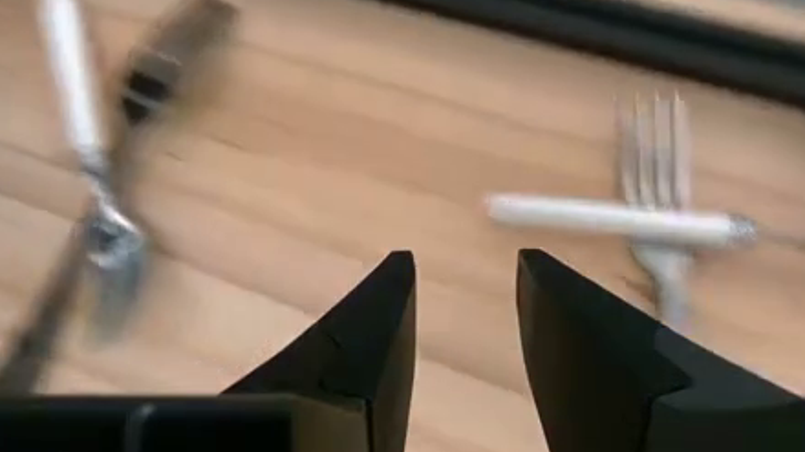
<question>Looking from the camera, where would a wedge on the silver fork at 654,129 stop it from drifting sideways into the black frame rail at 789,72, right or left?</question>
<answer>Right</answer>
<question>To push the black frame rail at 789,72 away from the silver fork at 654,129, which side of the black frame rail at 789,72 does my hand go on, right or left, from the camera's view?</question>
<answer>Left</answer>
